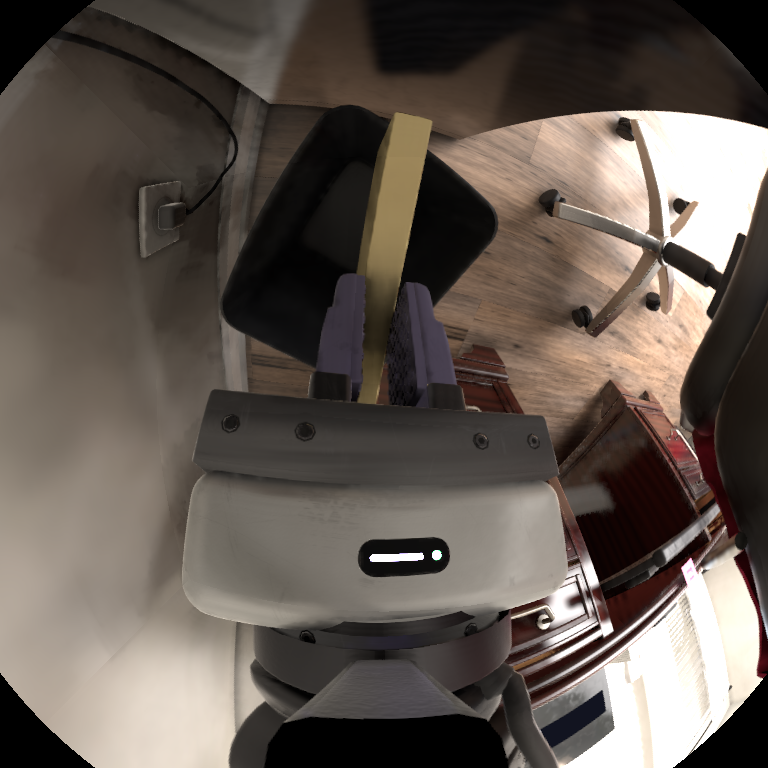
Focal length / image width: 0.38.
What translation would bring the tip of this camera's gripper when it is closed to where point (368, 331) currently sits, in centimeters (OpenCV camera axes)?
(-0.4, 0.8, 0.6)

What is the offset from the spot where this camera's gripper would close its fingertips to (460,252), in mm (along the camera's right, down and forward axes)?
(86, -111, 159)

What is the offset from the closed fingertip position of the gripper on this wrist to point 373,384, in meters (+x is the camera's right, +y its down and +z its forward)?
(-0.002, 0.033, 0.022)

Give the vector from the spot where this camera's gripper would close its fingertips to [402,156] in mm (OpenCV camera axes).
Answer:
(10, -58, -36)

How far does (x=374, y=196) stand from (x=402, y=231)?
0.031 metres

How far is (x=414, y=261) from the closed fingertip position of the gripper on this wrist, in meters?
0.293

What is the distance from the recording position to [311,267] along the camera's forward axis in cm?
50.7

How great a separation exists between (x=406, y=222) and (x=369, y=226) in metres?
0.026

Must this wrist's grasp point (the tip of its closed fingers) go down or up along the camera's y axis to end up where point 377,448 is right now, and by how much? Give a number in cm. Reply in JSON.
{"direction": "down", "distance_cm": 4.7}

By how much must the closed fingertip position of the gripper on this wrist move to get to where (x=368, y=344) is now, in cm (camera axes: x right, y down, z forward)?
(-0.4, 1.4, 0.9)

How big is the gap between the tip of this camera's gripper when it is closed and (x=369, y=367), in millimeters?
30

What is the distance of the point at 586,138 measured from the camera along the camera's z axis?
387mm

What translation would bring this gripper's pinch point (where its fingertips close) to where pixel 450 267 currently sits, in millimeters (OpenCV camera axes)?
(75, -94, 164)

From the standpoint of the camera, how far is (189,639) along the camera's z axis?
327 mm

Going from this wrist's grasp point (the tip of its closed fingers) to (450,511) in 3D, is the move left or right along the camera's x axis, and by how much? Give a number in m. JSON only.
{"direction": "right", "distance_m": 0.018}

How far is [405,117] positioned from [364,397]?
13.6cm

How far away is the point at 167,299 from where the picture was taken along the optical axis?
31.8 cm

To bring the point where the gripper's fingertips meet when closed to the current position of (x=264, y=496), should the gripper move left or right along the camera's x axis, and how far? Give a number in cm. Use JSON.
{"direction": "left", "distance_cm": 2.1}

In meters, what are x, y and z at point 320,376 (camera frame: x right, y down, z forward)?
(-0.017, -0.002, 0.078)

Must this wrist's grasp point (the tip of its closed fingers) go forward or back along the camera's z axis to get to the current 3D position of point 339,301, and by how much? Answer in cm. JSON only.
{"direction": "back", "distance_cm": 2.9}
